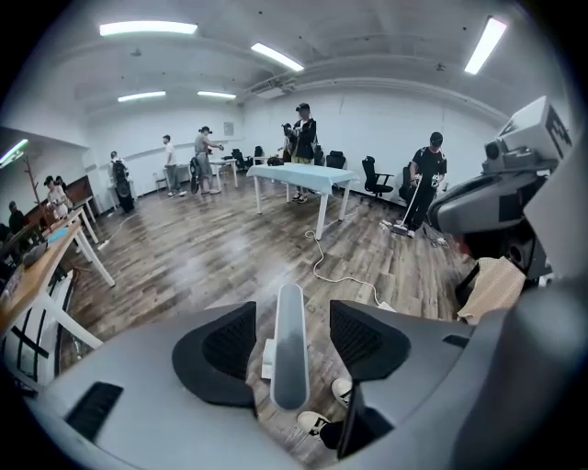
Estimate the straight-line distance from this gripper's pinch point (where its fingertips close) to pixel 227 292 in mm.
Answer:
1109

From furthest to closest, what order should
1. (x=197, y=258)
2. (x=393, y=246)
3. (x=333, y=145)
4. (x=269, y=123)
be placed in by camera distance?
(x=269, y=123)
(x=333, y=145)
(x=393, y=246)
(x=197, y=258)

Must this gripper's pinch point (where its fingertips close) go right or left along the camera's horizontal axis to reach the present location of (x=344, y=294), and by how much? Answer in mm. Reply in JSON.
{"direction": "right", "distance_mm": 390}

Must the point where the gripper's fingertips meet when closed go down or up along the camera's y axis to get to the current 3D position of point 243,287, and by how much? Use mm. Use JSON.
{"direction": "down", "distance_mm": 379}

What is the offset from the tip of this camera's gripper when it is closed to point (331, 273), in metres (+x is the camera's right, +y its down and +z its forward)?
(0.325, 0.303, 1.117)

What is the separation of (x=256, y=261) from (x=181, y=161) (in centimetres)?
543.8

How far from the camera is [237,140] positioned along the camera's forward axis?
5.136m

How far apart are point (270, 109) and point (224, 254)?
5.286 metres

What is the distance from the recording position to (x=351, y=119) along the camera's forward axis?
2.773 metres

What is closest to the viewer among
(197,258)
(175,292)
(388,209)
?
(175,292)

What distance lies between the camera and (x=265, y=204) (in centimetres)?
255.3

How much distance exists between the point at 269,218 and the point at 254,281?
113.9 centimetres

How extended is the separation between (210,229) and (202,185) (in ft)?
7.057

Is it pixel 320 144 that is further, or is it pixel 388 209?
pixel 320 144

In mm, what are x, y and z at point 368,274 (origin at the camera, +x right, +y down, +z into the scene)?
(710, 391, 1214)

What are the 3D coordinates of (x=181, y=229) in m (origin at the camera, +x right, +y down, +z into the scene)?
(-1.664, -0.079, 1.706)

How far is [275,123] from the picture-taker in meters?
4.037

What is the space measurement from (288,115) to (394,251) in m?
4.797

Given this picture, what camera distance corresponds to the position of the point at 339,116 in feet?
9.493

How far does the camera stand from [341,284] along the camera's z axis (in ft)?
3.696

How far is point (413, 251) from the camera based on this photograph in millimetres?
1537

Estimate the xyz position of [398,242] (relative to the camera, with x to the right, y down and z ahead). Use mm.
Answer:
(1447, 118, 1683)

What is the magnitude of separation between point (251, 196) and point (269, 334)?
2.713 m

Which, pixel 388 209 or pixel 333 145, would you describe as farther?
pixel 333 145

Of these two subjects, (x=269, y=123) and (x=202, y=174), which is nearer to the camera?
(x=202, y=174)

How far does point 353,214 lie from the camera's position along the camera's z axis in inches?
92.67

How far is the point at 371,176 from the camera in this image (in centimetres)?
269.9
